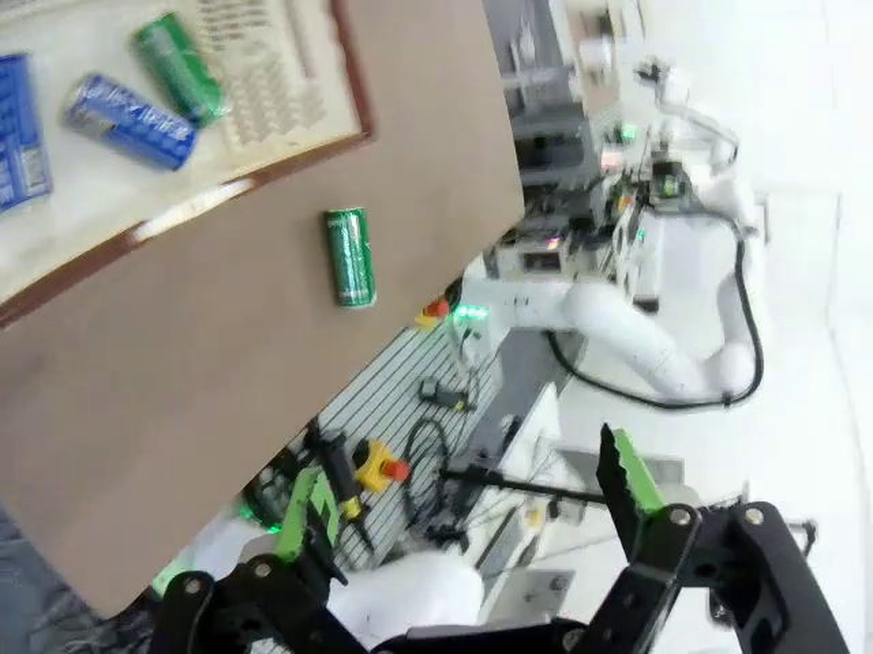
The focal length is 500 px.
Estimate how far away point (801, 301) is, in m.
3.871
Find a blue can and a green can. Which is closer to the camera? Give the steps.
Blue can: pixel (104, 108), depth ≈ 31.7 cm
Green can: pixel (347, 224), depth ≈ 61.0 cm
Compare the depths: 31.7 < 61.0
Answer: blue can
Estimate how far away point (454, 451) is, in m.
1.248
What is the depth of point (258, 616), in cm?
9.0
